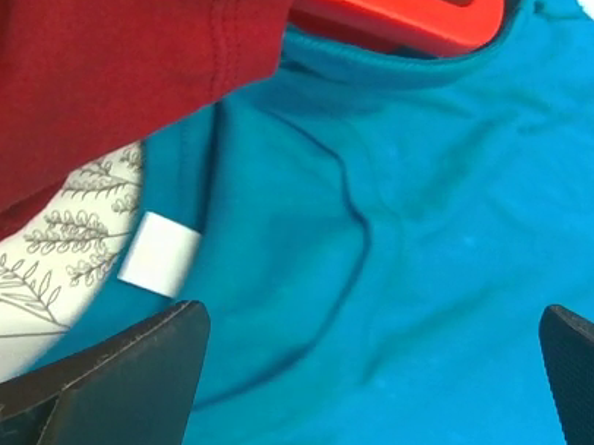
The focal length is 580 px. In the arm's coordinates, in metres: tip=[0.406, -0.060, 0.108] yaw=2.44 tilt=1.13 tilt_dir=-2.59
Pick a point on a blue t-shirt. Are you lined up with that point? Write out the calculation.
Blue t-shirt: at (394, 211)
Going straight down, the gripper lands at: (248, 321)
Error right in the picture ≈ 0.067 m
Error up in the picture ≈ 0.051 m
Picture right, in the arm's axes = (cos(yaw), sin(yaw)) = (cos(2.44), sin(2.44)) = (-0.764, 0.645)
Picture up, in the arm's axes = (-sin(yaw), cos(yaw)) = (-0.645, -0.764)
Move = error right × picture right + error up × picture up = 0.067 × (-0.764, 0.645) + 0.051 × (-0.645, -0.764) = (-0.084, 0.004) m
Target = tip + move = (0.406, -0.060) + (-0.084, 0.004) = (0.322, -0.056) m
Length of the move = √((-0.084)² + 0.004²) = 0.084 m
Lined up (within 0.02 m)? 0.084 ≥ 0.02, so no
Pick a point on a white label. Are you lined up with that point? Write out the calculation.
White label: at (163, 248)
Going straight down, the gripper lands at: (248, 321)
Error right in the picture ≈ -0.033 m
Error up in the picture ≈ 0.026 m
Picture right, in the arm's axes = (cos(yaw), sin(yaw)) = (cos(2.44), sin(2.44)) = (-0.764, 0.645)
Picture up, in the arm's axes = (-sin(yaw), cos(yaw)) = (-0.645, -0.764)
Move = error right × picture right + error up × picture up = -0.033 × (-0.764, 0.645) + 0.026 × (-0.645, -0.764) = (0.008, -0.041) m
Target = tip + move = (0.406, -0.060) + (0.008, -0.041) = (0.414, -0.101) m
Length of the move = √(0.008² + (-0.041)²) = 0.042 m
Lined up (within 0.02 m)? 0.042 ≥ 0.02, so no
